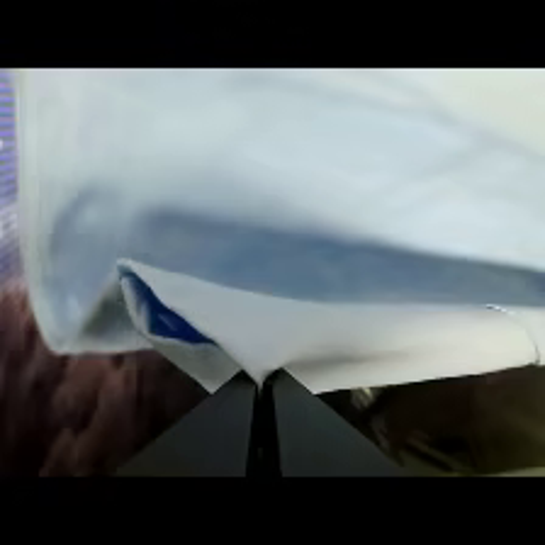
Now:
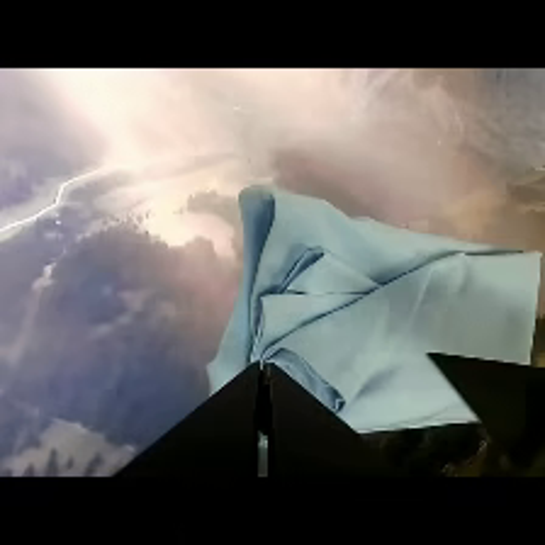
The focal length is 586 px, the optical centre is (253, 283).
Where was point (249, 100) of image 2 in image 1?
out of view
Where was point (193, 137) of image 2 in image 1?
out of view
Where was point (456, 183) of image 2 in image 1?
out of view
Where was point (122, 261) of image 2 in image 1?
out of view
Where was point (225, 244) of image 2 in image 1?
out of view
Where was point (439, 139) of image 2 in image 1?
out of view
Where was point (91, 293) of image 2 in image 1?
out of view
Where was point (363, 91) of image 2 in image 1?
out of view
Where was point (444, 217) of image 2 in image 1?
out of view
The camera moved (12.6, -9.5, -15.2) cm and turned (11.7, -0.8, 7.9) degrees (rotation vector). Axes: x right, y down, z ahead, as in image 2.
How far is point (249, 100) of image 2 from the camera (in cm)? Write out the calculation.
Same point in image 1: out of view, so can't triangulate
Depth by eye ≈ 48.7 cm
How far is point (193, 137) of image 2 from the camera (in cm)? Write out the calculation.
Same point in image 1: out of view, so can't triangulate
Depth by eye ≈ 46.8 cm
